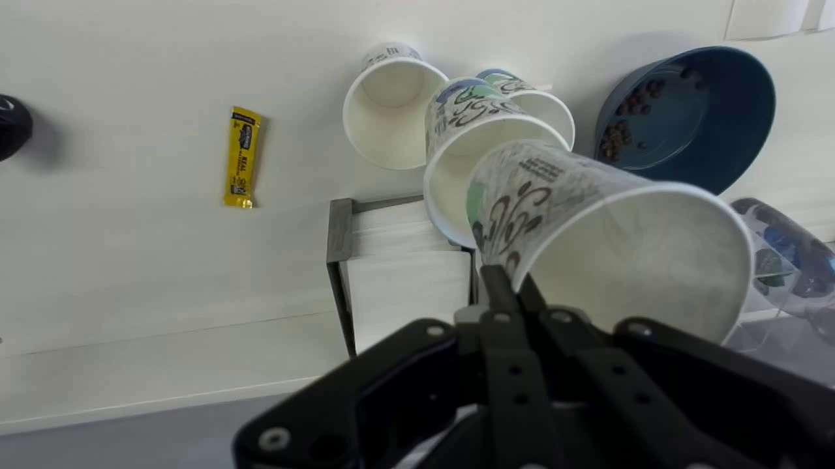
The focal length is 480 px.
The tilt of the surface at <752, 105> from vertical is 22 degrees.
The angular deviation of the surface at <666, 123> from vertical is 90 degrees.
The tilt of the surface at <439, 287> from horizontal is 5 degrees.
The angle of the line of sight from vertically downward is 36 degrees.
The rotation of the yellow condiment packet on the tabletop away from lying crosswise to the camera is 74 degrees.
